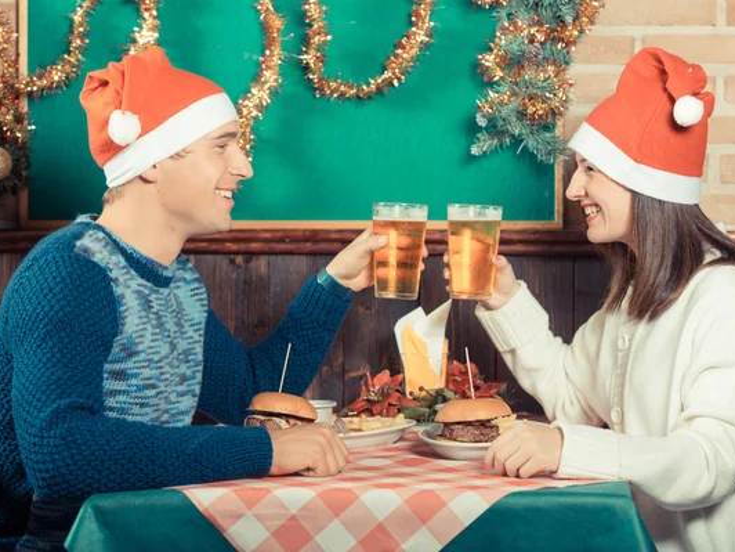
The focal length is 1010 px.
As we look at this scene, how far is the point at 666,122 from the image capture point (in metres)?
2.20

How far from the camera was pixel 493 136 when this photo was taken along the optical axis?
3047 mm

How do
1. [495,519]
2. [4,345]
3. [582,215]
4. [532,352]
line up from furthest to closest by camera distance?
[582,215]
[532,352]
[4,345]
[495,519]

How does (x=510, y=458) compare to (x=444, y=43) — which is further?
(x=444, y=43)

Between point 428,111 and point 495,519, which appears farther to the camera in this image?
point 428,111

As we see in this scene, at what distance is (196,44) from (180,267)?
1.17 metres

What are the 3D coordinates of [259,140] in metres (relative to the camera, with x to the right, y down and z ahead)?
(-0.34, -0.43, 3.18)

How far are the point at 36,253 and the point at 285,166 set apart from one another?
134 cm

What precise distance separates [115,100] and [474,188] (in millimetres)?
1292

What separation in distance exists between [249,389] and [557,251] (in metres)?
1.11

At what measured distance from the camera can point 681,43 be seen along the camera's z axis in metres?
2.97

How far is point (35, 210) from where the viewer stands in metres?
3.27

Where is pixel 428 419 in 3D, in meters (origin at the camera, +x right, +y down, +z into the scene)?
(0.15, 0.36, 2.49)

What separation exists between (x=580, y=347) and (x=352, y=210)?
95 centimetres

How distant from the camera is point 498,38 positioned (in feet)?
9.94

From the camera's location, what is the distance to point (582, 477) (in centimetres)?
174

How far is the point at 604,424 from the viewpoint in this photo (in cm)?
263

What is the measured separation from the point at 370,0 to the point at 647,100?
119cm

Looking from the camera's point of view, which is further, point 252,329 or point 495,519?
point 252,329

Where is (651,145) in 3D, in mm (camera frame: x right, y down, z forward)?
(626, -286, 2210)

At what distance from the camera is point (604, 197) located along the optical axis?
7.40 feet

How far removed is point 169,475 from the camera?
1.69m

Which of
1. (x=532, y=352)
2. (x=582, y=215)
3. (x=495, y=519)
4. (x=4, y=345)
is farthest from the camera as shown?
(x=582, y=215)
